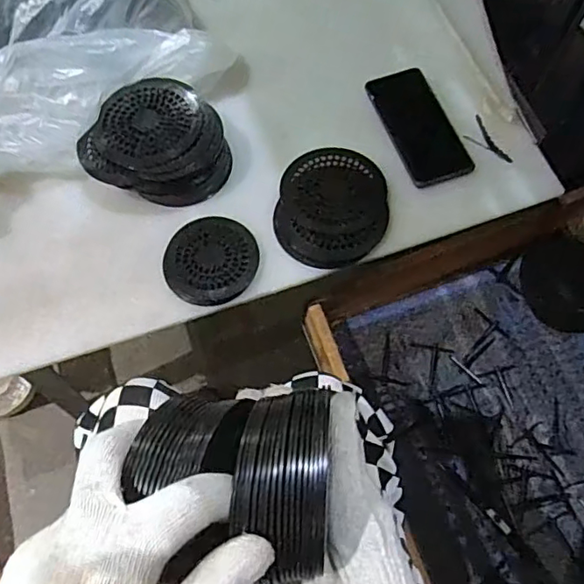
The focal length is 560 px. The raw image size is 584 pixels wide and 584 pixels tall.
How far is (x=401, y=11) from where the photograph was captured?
0.746m

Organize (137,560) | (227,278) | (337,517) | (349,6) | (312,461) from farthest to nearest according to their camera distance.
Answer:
(349,6)
(227,278)
(337,517)
(312,461)
(137,560)

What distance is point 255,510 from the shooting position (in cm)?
27.1

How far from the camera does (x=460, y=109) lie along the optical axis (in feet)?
2.218

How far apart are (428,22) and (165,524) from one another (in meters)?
0.698

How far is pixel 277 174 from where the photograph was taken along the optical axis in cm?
66.0

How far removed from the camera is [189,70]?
2.136ft

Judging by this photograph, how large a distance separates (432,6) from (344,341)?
45.4 cm

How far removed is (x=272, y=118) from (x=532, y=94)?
32.1 centimetres

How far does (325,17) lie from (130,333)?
500 millimetres

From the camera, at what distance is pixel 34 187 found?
65.9 centimetres

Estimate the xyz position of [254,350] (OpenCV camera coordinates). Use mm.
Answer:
(-65, 100, 966)

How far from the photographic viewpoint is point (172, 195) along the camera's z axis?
2.045 feet

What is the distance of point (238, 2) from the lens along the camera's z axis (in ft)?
2.554

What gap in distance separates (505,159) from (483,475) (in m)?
0.384

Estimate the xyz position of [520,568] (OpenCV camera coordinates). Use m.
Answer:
(0.261, 0.316, 0.646)

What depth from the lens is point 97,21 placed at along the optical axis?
0.650m

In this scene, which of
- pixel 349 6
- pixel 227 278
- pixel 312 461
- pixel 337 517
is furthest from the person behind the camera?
pixel 349 6

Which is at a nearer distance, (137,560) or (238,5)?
(137,560)

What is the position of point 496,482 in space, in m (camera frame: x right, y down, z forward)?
(0.248, 0.232, 0.688)

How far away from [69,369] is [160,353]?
152 millimetres

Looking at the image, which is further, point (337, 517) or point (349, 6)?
point (349, 6)

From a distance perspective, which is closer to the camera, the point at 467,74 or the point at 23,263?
the point at 23,263
